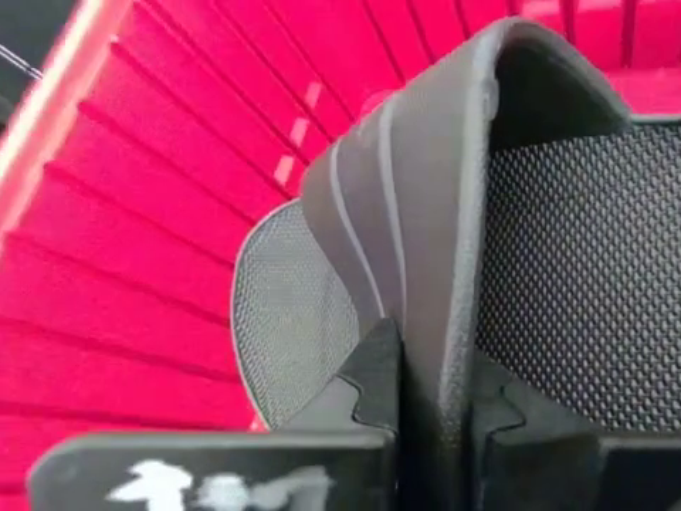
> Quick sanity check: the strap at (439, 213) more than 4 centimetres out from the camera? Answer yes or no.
yes
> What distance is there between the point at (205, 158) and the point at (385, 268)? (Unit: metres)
0.198
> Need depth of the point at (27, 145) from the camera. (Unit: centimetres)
19.7
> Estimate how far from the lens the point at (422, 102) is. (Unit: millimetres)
96
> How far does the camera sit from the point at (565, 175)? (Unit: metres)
0.122
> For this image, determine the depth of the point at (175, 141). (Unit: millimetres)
254
